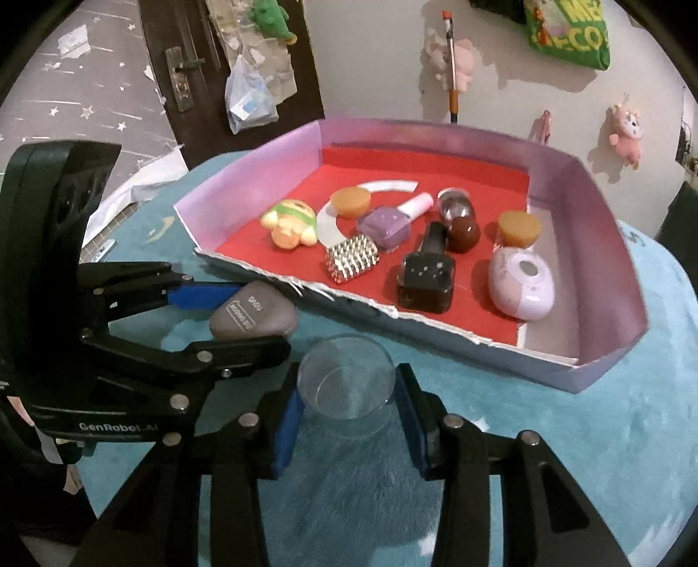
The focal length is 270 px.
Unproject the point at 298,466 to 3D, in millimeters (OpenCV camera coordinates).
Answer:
(-26, 82, 115)

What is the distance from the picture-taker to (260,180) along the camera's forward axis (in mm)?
252

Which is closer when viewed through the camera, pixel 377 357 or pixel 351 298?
pixel 377 357

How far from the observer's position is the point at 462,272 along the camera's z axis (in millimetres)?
176

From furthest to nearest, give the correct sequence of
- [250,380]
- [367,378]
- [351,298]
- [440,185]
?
[440,185] > [250,380] > [351,298] > [367,378]

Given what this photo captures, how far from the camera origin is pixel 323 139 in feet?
1.000

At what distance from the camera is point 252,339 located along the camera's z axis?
12.4cm

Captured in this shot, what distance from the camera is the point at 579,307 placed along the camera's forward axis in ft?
0.454

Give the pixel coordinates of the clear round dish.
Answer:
(347, 380)

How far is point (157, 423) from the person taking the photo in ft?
0.219

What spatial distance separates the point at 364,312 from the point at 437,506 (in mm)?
105

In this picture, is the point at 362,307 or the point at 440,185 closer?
the point at 362,307

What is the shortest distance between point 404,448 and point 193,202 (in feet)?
0.798

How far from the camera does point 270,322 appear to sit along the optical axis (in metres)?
0.140

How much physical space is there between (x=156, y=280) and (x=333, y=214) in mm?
170

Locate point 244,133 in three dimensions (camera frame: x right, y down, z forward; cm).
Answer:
(-40.9, -65.5, 82.7)

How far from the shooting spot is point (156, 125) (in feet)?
1.587

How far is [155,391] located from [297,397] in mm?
54
